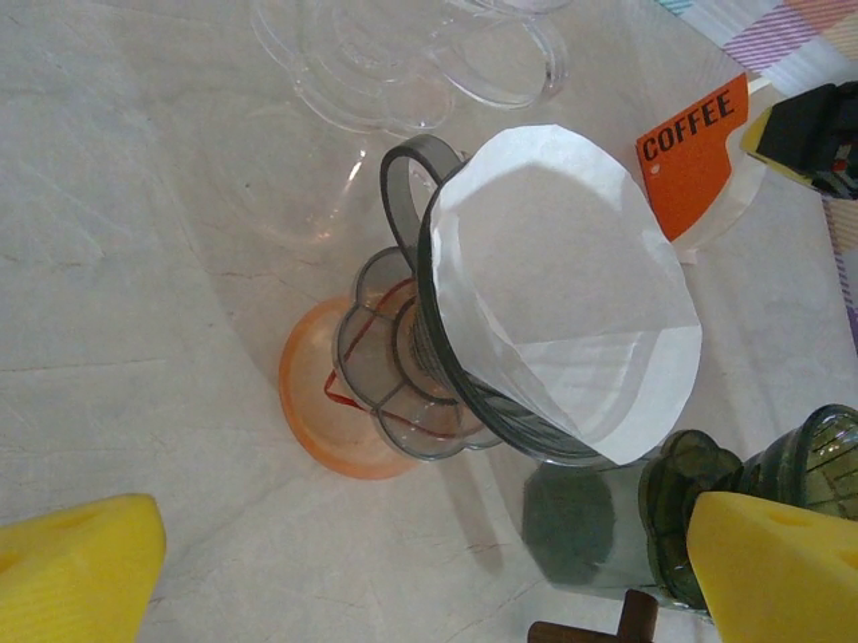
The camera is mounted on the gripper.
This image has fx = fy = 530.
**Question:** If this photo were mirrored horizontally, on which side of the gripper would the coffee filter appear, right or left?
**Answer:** left

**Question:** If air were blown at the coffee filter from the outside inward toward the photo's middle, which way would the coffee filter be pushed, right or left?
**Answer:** left

